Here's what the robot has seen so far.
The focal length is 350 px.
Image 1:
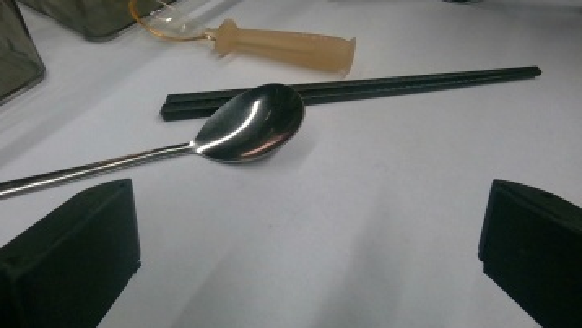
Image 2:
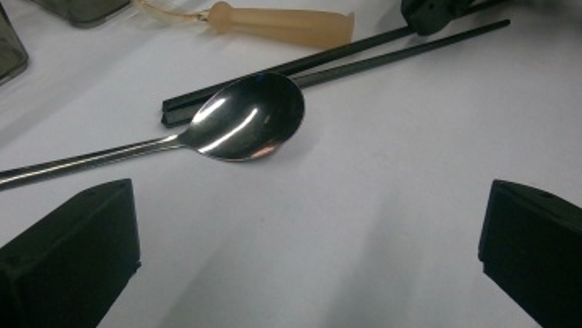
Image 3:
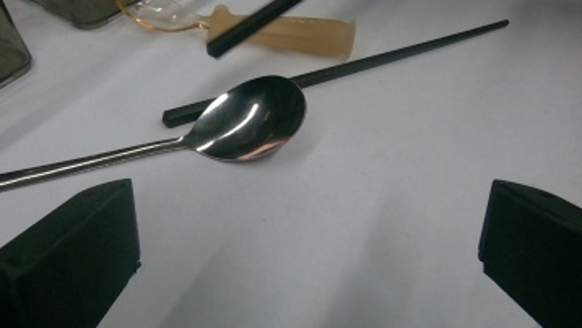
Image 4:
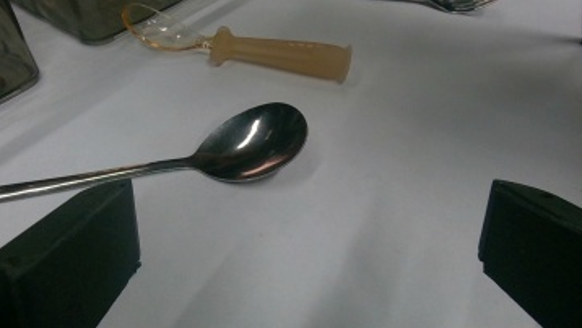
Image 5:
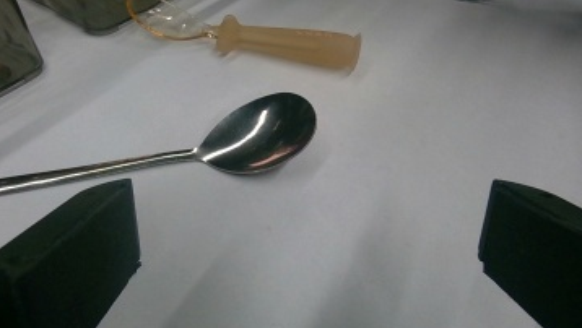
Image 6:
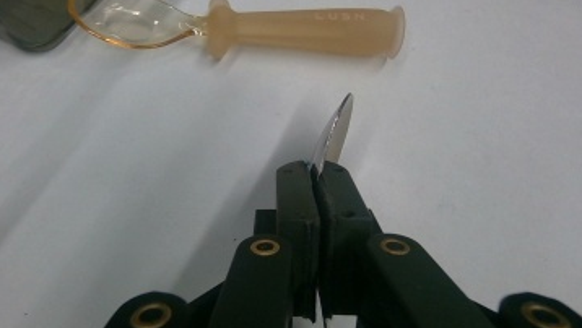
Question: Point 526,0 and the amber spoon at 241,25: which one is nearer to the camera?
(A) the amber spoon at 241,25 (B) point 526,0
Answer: A

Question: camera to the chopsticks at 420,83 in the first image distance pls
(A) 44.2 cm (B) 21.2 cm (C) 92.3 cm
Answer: B

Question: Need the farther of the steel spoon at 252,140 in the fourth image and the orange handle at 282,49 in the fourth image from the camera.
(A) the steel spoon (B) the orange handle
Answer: B

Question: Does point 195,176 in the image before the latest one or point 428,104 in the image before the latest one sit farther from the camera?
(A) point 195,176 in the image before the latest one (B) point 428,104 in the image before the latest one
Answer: B

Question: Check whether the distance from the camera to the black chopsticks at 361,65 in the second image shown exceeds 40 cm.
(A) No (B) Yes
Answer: A

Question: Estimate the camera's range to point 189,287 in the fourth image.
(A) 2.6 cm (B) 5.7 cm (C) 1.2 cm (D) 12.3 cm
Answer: D

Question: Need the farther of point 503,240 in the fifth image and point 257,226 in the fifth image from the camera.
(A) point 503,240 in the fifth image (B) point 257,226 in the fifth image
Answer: B

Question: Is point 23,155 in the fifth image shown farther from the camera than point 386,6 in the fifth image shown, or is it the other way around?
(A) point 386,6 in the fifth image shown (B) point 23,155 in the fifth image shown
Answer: A

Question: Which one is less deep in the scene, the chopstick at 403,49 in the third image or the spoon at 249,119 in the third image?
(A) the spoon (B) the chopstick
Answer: A

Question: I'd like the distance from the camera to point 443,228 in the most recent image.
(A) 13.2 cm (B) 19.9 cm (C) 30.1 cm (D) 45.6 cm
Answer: A

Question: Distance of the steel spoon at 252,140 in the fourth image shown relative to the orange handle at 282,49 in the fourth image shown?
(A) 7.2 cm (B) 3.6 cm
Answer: A

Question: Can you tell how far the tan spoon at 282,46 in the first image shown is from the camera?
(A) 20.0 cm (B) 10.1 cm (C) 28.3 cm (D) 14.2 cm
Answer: A

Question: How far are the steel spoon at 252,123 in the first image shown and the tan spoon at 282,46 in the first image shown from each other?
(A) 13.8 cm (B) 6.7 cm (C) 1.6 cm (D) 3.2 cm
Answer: B

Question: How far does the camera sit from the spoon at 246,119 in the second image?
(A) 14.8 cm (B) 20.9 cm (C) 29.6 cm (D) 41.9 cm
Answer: A

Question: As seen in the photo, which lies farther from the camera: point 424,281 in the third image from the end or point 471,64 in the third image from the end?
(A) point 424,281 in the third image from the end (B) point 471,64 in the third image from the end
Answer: B

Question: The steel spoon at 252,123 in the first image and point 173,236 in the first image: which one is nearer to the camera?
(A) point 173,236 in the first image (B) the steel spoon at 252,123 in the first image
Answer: A

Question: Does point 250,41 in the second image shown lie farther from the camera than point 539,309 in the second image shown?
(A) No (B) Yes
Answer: B

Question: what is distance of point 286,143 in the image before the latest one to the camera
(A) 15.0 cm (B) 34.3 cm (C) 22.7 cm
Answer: A

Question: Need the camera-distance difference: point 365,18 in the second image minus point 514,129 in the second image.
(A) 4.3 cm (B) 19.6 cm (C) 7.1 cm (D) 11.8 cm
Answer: A

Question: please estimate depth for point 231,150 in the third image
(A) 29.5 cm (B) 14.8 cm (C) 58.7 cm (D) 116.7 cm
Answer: B

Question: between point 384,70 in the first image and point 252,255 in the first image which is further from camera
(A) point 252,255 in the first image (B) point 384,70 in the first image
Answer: B

